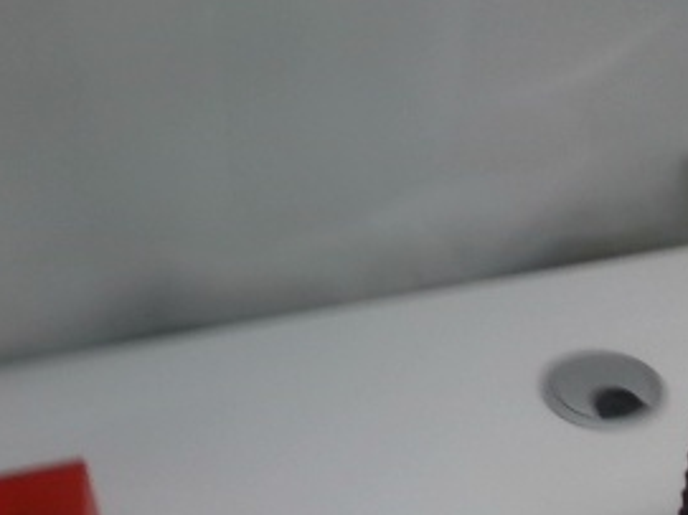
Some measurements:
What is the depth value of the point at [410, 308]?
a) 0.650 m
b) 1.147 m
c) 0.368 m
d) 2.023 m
a
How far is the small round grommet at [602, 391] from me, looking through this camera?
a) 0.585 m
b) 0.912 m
a
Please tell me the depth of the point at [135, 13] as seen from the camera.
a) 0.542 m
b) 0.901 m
a
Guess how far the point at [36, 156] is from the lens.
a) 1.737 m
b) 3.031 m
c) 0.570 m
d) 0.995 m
c
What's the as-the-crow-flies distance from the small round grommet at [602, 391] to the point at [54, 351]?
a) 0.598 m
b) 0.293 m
b
